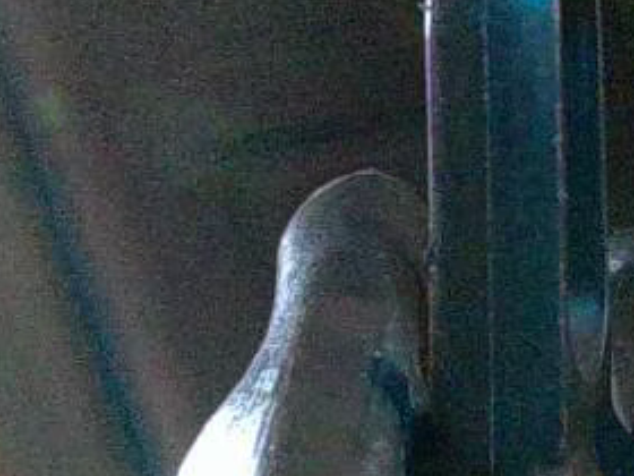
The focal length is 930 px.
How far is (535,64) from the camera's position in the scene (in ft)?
0.23

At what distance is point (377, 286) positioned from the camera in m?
0.07

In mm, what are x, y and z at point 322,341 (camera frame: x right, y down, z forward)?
(1, 7, 67)

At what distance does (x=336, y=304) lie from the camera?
0.233ft

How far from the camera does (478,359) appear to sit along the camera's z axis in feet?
0.23

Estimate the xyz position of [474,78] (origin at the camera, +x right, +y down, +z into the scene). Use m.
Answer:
(0.013, -0.013, 0.073)

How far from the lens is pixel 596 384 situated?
0.07 m

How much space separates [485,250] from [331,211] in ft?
0.07

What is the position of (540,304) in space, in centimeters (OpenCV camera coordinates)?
(1.7, 0.5, 7.0)

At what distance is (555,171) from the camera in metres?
0.07

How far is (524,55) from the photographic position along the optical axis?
0.07 metres

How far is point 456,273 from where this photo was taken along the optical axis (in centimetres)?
7.2

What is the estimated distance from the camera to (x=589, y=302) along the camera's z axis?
0.227 ft
